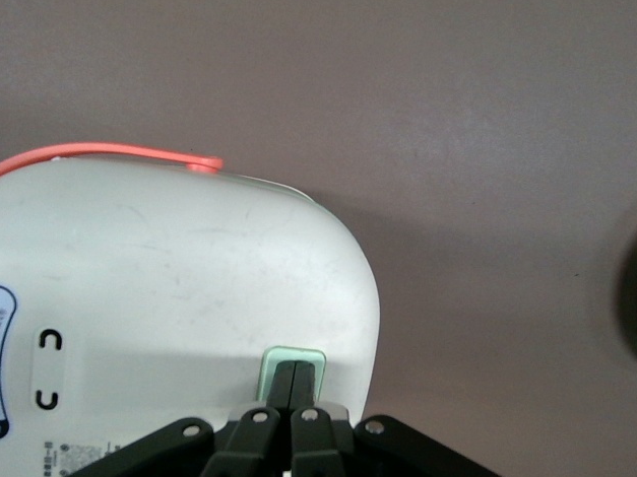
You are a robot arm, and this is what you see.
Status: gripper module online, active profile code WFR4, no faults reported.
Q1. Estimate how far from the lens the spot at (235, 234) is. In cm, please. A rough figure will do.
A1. It's 15 cm away.

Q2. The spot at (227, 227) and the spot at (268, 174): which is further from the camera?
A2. Probably the spot at (268, 174).

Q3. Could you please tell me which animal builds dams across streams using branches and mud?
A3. Beavers build dams across streams using branches and mud.

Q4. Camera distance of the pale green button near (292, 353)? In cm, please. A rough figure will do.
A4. The depth is 15 cm.

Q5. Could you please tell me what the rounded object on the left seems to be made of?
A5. It seems to be made of smooth, hard plastic.

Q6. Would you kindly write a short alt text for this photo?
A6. A black gripper reaches towards a rounded white appliance-like object resting on a plain greyish-brown surface.

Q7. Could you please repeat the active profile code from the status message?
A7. The code is WFR4.

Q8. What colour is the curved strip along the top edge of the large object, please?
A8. The curved strip is a coral red colour.

